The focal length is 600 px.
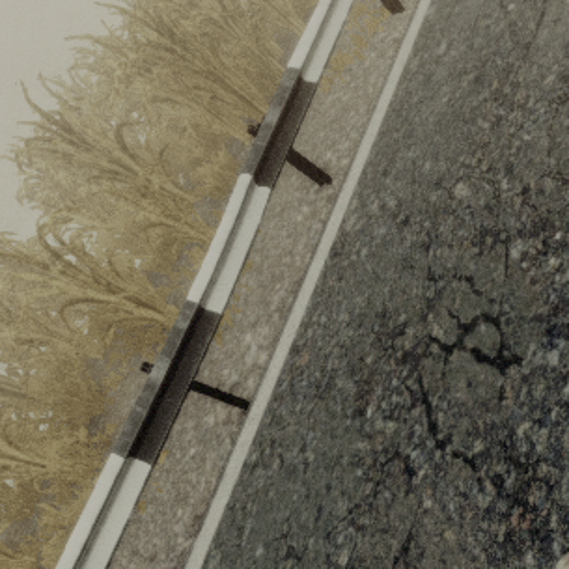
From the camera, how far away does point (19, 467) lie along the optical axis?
19.7 feet

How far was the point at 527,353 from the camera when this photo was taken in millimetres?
3000

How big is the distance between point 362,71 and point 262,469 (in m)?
3.64

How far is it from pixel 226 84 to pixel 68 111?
5.22ft

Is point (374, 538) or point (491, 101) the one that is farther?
point (491, 101)

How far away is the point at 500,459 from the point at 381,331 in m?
1.14

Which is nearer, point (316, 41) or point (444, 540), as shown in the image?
point (444, 540)

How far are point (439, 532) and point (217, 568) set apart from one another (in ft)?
5.51

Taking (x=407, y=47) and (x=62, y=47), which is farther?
(x=62, y=47)

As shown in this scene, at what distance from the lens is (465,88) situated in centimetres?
413

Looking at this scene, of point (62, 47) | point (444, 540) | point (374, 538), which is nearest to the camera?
point (444, 540)

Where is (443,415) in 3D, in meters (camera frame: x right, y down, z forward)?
(0.85, 0.66, 3.26)

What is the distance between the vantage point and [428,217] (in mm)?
3910

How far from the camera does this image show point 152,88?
5.87 m

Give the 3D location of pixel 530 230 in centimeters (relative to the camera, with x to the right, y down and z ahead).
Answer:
(140, -30, 324)

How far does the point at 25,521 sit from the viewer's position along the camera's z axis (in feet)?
21.7

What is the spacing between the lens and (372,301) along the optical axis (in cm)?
402

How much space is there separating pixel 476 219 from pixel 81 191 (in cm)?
515

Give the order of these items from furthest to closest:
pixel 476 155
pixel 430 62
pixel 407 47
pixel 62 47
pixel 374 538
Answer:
pixel 62 47 → pixel 407 47 → pixel 430 62 → pixel 476 155 → pixel 374 538

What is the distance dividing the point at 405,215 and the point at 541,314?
1345mm

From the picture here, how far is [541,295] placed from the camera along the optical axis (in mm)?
3042

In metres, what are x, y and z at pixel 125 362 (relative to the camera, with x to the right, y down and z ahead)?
(-1.53, 0.70, 6.52)

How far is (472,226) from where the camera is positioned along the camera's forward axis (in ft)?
11.7
